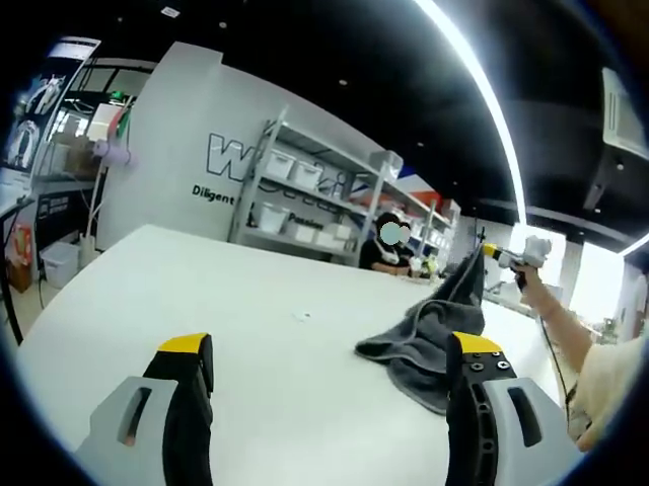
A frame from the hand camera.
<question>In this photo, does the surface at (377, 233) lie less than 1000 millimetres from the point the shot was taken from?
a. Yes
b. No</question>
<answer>b</answer>
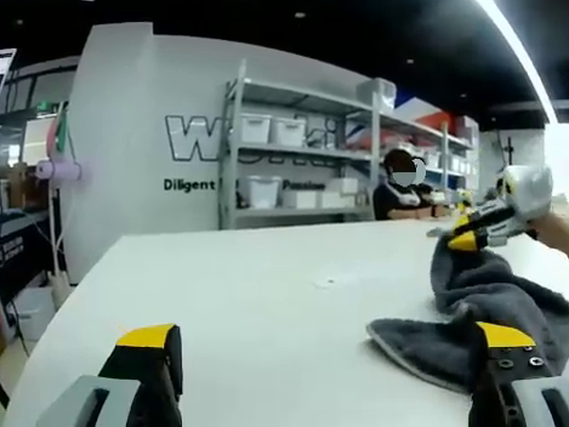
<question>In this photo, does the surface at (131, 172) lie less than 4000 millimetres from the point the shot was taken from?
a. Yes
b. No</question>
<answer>a</answer>
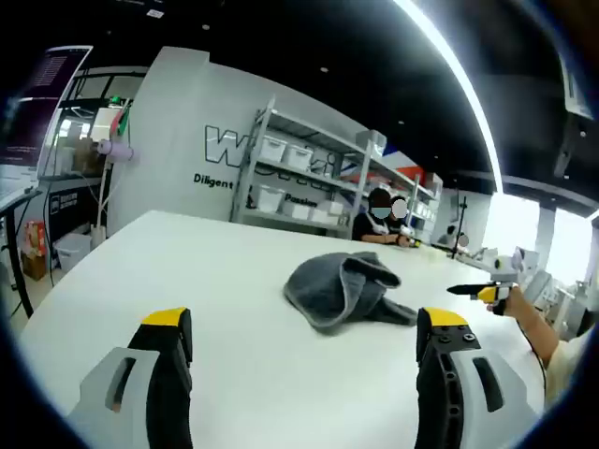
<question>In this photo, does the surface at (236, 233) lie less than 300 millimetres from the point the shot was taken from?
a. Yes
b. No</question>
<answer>b</answer>
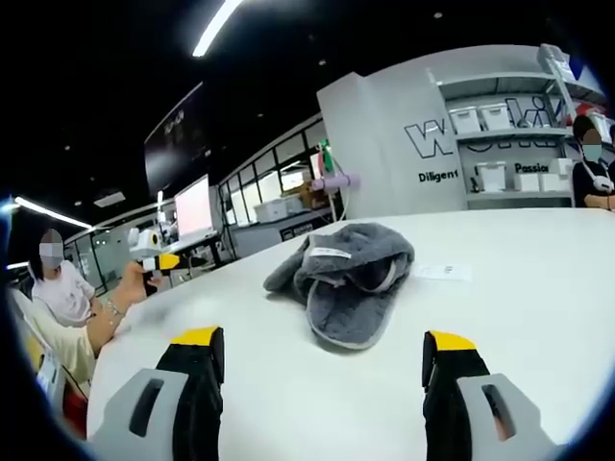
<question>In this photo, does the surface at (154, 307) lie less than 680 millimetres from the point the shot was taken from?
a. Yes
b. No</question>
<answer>a</answer>
